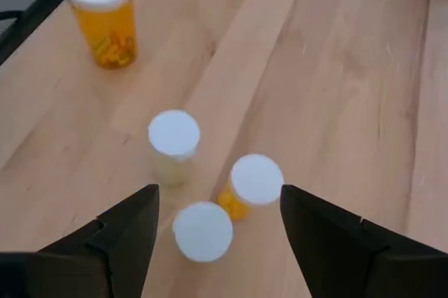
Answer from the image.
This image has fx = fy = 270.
If something were placed exactly halfway between the white round cap at 174,129 and the orange pill bottle at 103,11, would it appear to the right of the white round cap at 174,129?
=> no
Is pulling the orange pill bottle at 103,11 to the left in the photo a way to move it away from the white round cap at 174,129?
=> yes
